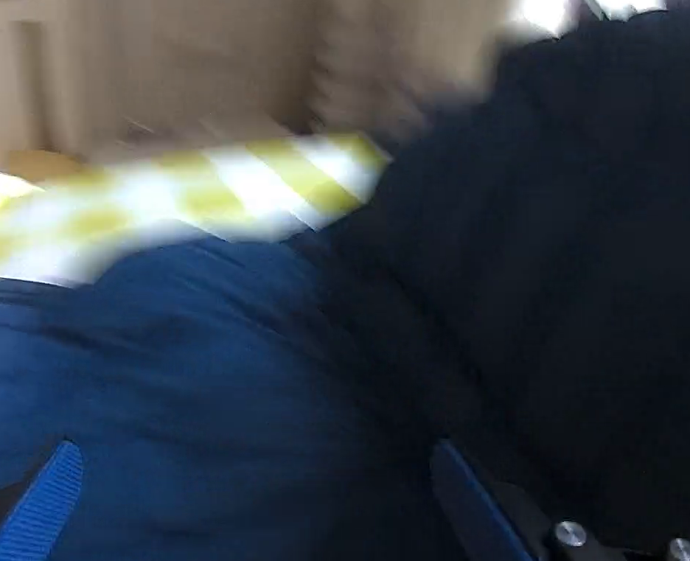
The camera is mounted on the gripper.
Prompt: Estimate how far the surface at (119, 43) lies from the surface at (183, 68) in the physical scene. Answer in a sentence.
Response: The distance from the surface at (183, 68) to the surface at (119, 43) is 19.4 cm.

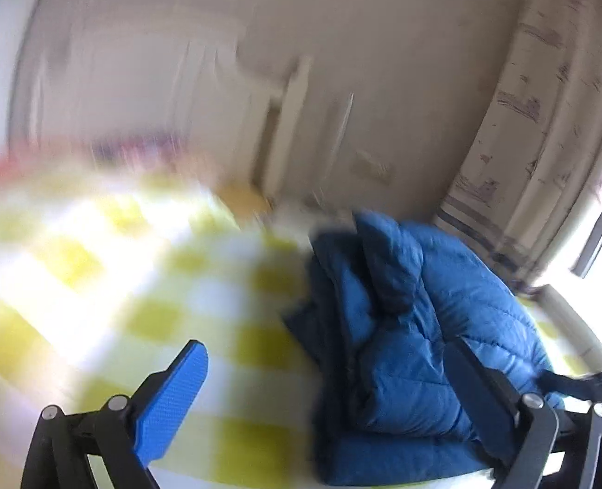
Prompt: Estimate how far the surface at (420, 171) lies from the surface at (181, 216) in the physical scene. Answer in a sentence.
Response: The distance from the surface at (181, 216) to the surface at (420, 171) is 106.9 cm.

